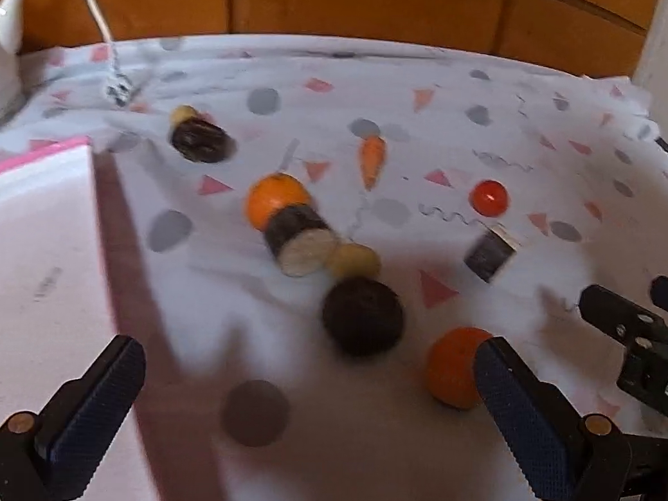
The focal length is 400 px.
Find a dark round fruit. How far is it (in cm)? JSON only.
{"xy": [362, 316], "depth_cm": 18.6}
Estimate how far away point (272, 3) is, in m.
0.454
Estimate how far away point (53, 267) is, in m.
0.209
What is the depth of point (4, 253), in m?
0.211
